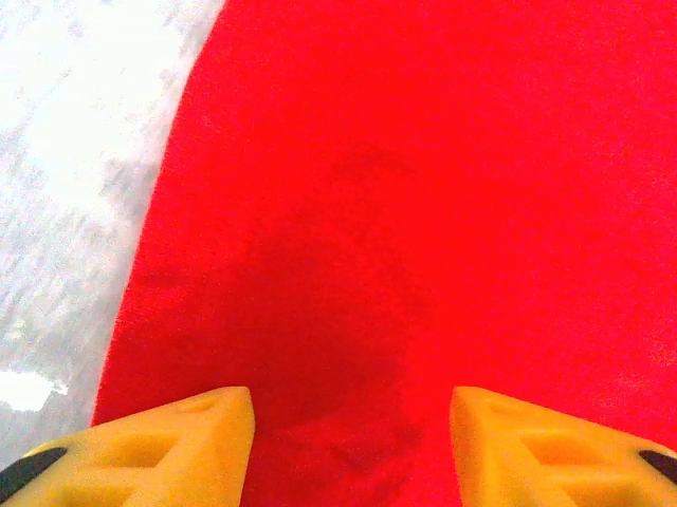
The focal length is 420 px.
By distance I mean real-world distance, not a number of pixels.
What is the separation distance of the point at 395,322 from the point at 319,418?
0.029m

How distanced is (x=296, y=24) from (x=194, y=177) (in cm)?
3.8

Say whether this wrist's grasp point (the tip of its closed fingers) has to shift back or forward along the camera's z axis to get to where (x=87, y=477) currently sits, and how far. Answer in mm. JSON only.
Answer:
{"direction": "back", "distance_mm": 35}

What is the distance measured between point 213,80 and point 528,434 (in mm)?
88

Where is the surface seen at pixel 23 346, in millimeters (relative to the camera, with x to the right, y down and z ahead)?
(-62, 18, 79)

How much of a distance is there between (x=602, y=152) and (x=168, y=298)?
0.362 feet

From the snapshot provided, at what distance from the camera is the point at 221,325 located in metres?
0.088

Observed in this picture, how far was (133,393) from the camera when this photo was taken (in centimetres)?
8.4

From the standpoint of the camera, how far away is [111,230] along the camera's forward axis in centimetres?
8.1

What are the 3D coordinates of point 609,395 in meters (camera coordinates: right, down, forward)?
(0.075, 0.040, 0.116)

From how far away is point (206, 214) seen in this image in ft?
0.279

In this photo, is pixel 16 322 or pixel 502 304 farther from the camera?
pixel 502 304

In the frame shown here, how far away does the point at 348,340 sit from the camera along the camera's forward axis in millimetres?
96

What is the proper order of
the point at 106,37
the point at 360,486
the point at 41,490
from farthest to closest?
the point at 360,486 → the point at 106,37 → the point at 41,490

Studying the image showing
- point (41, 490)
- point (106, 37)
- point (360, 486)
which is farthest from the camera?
point (360, 486)

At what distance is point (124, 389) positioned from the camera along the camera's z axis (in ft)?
0.274

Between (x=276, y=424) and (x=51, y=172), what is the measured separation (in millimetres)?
69

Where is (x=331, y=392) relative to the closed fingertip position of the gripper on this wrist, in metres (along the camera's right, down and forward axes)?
(-0.004, -0.003, 0.004)

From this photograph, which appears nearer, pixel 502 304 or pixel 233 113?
pixel 233 113

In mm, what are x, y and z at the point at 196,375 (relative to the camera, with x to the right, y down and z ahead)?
(-31, 26, 88)

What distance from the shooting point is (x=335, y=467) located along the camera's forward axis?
9.7cm

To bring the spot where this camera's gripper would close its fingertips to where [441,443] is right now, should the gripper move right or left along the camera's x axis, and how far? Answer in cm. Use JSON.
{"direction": "right", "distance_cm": 2.4}

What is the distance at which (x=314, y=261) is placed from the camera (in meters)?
0.091

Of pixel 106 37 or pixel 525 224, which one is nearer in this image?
pixel 106 37

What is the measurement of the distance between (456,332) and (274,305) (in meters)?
0.046

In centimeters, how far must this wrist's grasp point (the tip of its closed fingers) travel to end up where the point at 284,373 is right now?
1.7

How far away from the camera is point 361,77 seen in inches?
3.55
